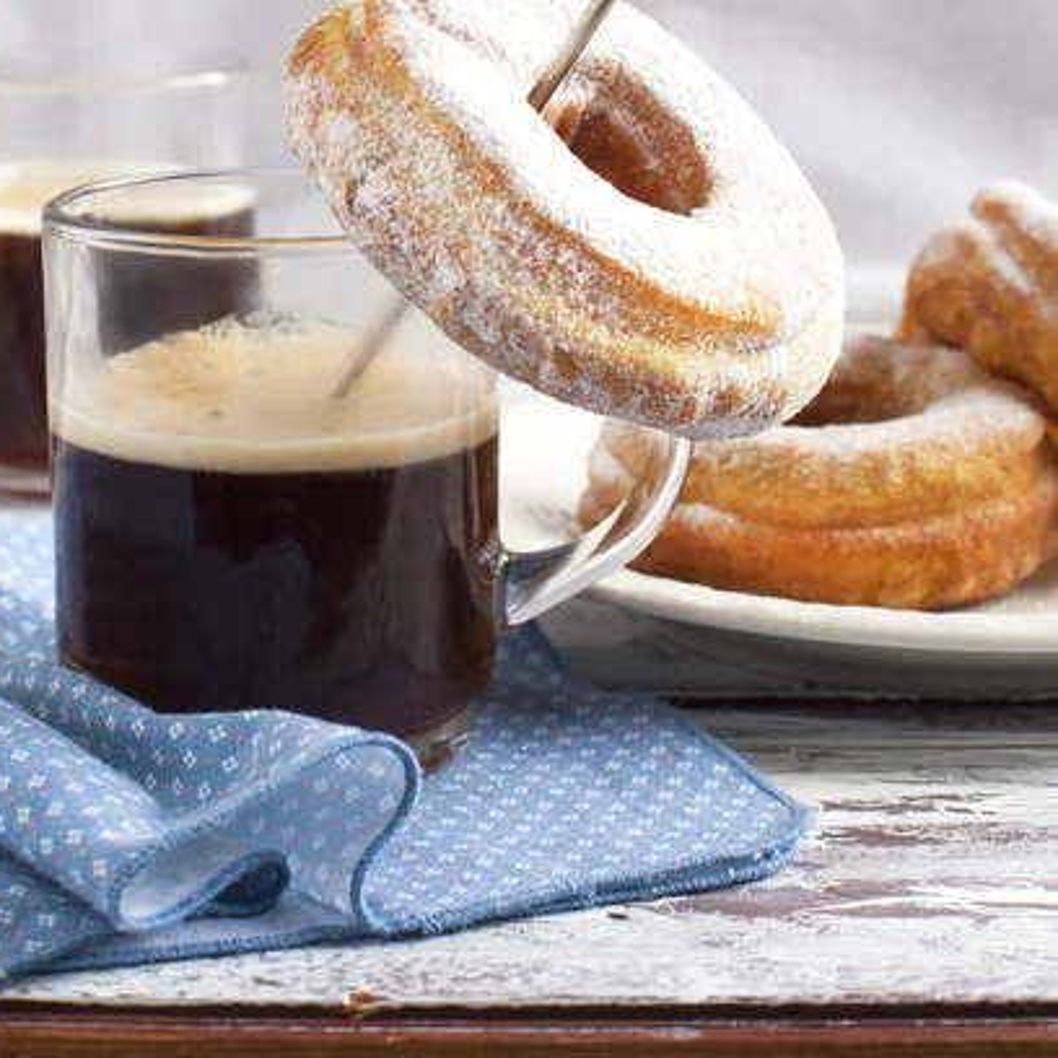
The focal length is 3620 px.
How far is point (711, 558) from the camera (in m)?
0.592
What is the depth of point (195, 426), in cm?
53.0
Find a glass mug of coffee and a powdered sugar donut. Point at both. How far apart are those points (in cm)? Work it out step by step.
Glass mug of coffee: pixel (283, 473), depth ≈ 52.7 cm
Powdered sugar donut: pixel (571, 195), depth ≈ 49.5 cm
Offset across the image ≈ 5.7 cm
Depth offset = 52.7 − 49.5 = 3.2 cm
Distance = √(offset across the image² + depth offset²) = √(5.7² + 3.2²) = 6.5 cm
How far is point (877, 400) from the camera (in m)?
0.658
